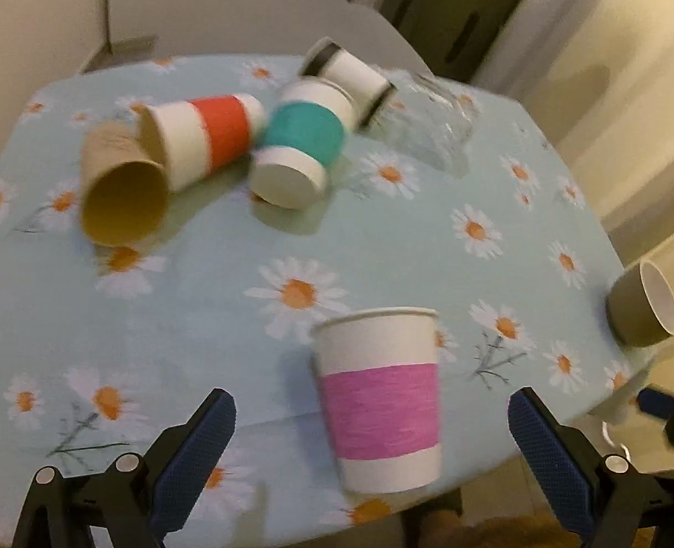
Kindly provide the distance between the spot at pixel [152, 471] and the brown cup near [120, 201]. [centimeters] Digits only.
21.1
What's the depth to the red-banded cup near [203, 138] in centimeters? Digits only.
21.6
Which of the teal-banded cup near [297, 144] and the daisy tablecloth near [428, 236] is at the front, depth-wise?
teal-banded cup
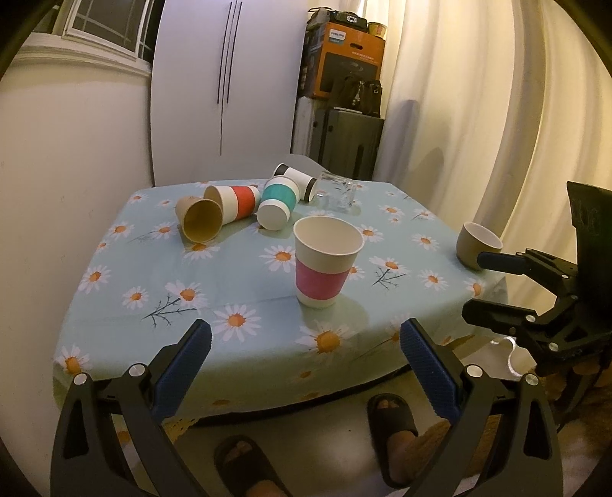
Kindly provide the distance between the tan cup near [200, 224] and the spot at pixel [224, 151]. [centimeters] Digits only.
134.0
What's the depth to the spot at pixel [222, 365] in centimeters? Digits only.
20.5
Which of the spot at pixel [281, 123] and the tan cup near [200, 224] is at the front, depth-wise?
tan cup near [200, 224]
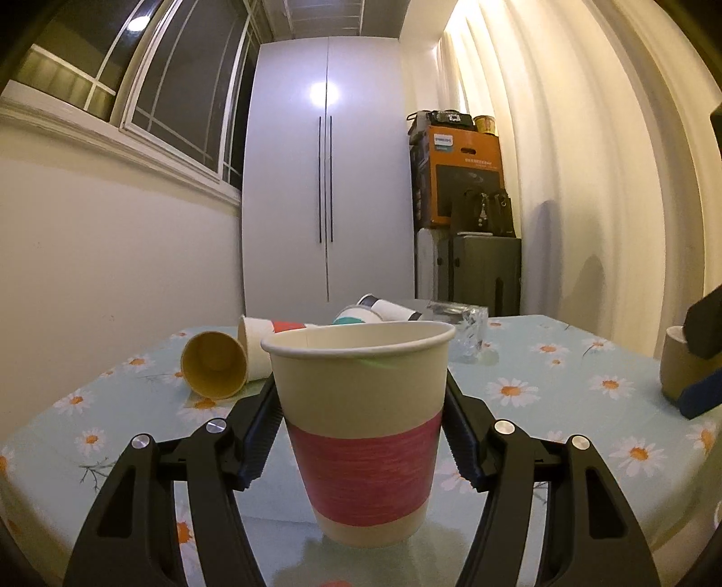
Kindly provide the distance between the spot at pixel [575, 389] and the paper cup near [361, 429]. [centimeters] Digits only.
27.8
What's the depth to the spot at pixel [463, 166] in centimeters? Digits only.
123.1
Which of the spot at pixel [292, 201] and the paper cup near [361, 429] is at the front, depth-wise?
paper cup near [361, 429]
